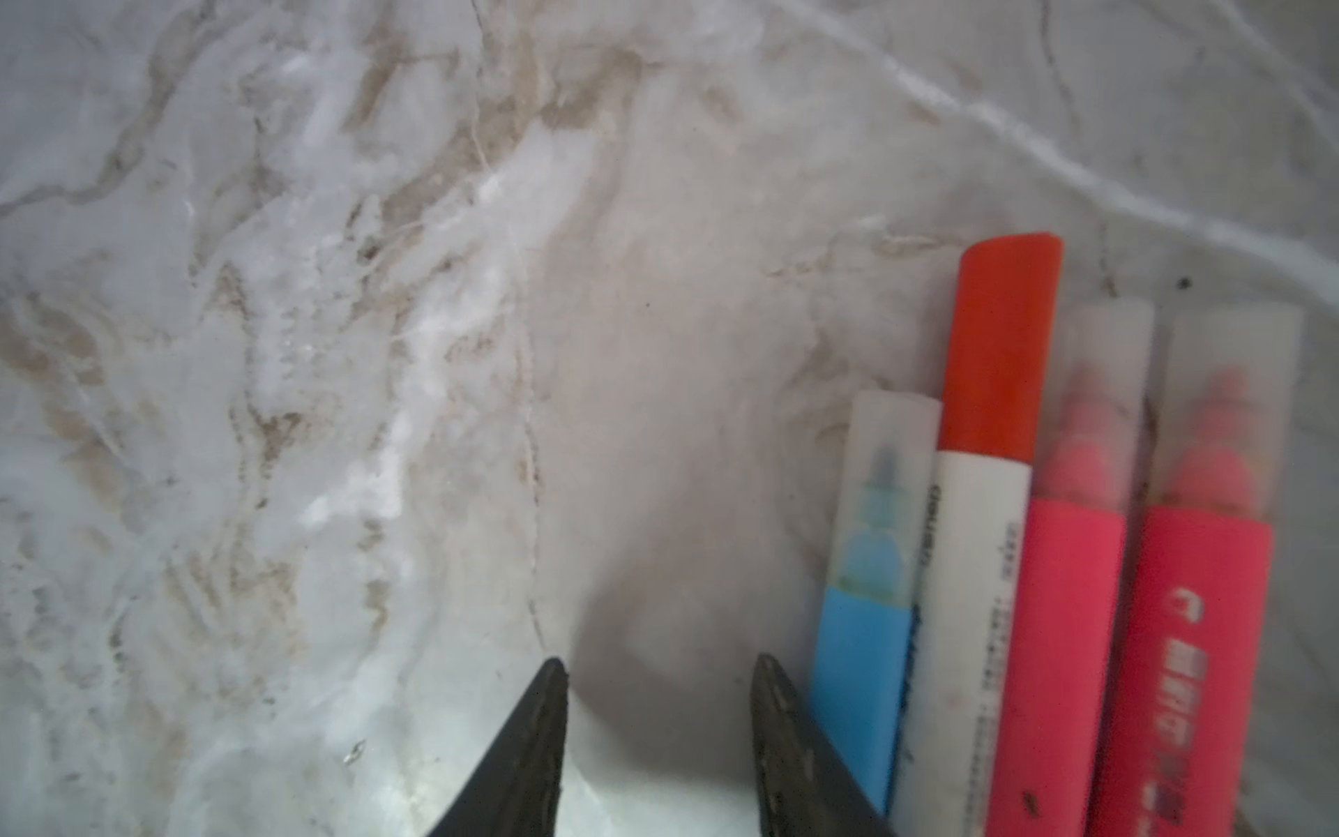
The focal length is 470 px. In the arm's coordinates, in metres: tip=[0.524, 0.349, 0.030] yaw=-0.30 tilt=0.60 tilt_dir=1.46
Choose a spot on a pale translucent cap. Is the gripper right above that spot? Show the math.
Pale translucent cap: at (886, 513)
Where the gripper would land: (657, 670)
Error right in the picture ≈ 0.045 m
Error up in the picture ≈ 0.032 m
Picture right, in the arm's axes = (cos(yaw), sin(yaw)) = (cos(-0.30), sin(-0.30)) = (0.955, -0.296)
Picture up, in the arm's axes = (-sin(yaw), cos(yaw)) = (0.296, 0.955)
Move = error right × picture right + error up × picture up = 0.045 × (0.955, -0.296) + 0.032 × (0.296, 0.955) = (0.052, 0.017) m
New position = tip + move = (0.524, 0.349) + (0.052, 0.017) = (0.576, 0.366) m
Length of the move = √(0.052² + 0.017²) = 0.055 m
Lined up (within 0.02 m)? 0.055 ≥ 0.02, so no
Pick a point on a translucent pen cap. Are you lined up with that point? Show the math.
Translucent pen cap: at (1104, 338)
Where the gripper would land: (657, 670)
Error right in the picture ≈ 0.088 m
Error up in the picture ≈ 0.063 m
Picture right, in the arm's axes = (cos(yaw), sin(yaw)) = (cos(-0.30), sin(-0.30)) = (0.955, -0.296)
Picture up, in the arm's axes = (-sin(yaw), cos(yaw)) = (0.296, 0.955)
Move = error right × picture right + error up × picture up = 0.088 × (0.955, -0.296) + 0.063 × (0.296, 0.955) = (0.103, 0.034) m
New position = tip + move = (0.524, 0.349) + (0.103, 0.034) = (0.627, 0.383) m
Length of the move = √(0.103² + 0.034²) = 0.108 m
Lined up (within 0.02 m)? 0.108 ≥ 0.02, so no
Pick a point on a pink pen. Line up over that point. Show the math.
Pink pen: at (1095, 393)
Where the gripper would land: (657, 670)
Error right in the picture ≈ 0.084 m
Error up in the picture ≈ 0.052 m
Picture right, in the arm's axes = (cos(yaw), sin(yaw)) = (cos(-0.30), sin(-0.30)) = (0.955, -0.296)
Picture up, in the arm's axes = (-sin(yaw), cos(yaw)) = (0.296, 0.955)
Move = error right × picture right + error up × picture up = 0.084 × (0.955, -0.296) + 0.052 × (0.296, 0.955) = (0.096, 0.025) m
New position = tip + move = (0.524, 0.349) + (0.096, 0.025) = (0.620, 0.374) m
Length of the move = √(0.096² + 0.025²) = 0.099 m
Already lined up (within 0.02 m)? 0.099 ≥ 0.02, so no
